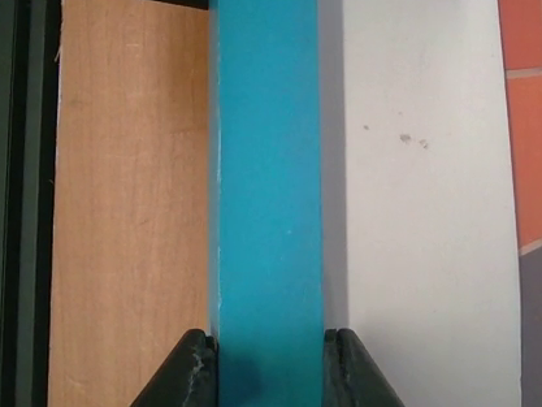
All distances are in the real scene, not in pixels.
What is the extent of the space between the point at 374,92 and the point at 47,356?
0.21 meters

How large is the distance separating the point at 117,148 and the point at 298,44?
0.19 meters

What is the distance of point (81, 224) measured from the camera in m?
0.26

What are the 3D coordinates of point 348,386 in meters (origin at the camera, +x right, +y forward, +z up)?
(0.011, 0.075, -0.026)

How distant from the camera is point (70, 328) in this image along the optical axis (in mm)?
256

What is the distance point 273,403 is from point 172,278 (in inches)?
7.02

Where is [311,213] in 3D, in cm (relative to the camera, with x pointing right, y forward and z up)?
(0.7, 8.4, -0.2)

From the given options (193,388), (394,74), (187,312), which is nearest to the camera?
(193,388)

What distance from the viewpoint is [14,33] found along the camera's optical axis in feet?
0.88

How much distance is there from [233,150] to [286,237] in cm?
1.7

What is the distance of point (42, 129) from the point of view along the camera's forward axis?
10.41 inches

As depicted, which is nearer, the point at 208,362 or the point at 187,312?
the point at 208,362

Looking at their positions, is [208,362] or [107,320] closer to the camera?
[208,362]

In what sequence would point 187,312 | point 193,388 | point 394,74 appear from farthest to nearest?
point 187,312 → point 394,74 → point 193,388

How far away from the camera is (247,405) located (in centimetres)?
8.2

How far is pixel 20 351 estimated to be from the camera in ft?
0.85

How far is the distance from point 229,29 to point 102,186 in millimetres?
189

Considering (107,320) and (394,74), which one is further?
(107,320)

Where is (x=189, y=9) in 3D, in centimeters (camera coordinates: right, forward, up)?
(-4.3, 26.1, 10.2)

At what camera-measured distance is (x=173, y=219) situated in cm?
25.5

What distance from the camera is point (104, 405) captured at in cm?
25.2

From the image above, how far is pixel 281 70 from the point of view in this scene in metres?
0.09

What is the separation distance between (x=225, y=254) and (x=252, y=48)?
36mm
